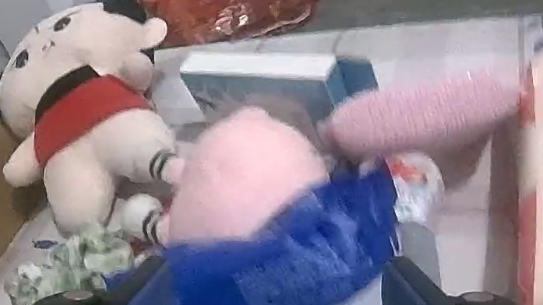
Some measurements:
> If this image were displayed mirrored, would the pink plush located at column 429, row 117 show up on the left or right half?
Left
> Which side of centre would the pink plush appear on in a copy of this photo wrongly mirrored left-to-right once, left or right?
Left
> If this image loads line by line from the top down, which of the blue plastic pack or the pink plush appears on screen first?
The pink plush
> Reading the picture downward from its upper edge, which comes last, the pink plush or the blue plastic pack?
The blue plastic pack
